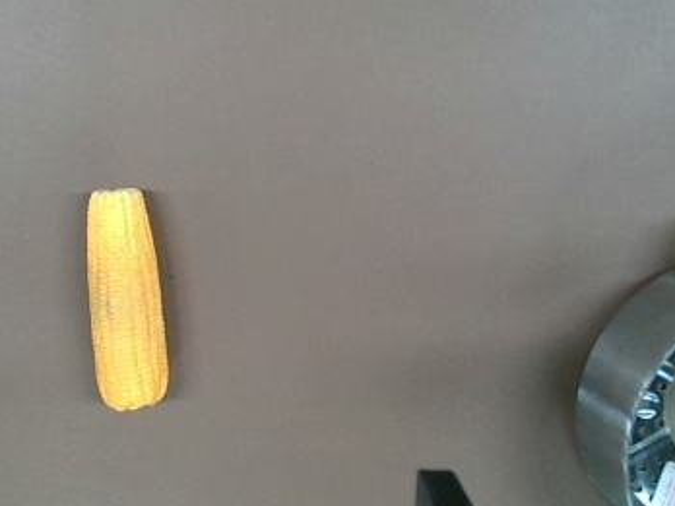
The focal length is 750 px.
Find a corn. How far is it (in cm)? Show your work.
Location: (123, 274)
Edges: (115, 191), (135, 407)
Size in the image = √((135 − 115)² + (407 − 191)²) = 217 px
Physical size ≈ 15.0 cm
Distance from the camera = focal length × physical size ÷ size in the image = 750 × 15.0 ÷ 217 = 51.8 cm
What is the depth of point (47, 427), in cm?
56.1
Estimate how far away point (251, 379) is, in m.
0.555
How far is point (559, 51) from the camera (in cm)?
51.5
